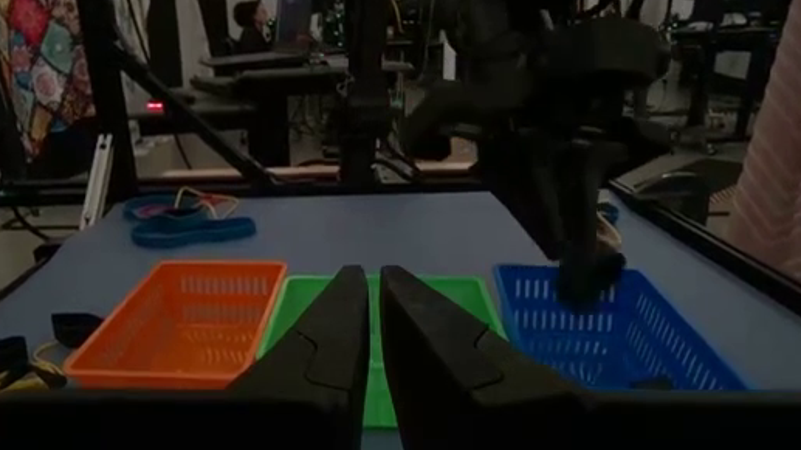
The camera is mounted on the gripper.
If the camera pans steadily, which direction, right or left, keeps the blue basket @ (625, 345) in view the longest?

right

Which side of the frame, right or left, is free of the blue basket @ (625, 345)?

left

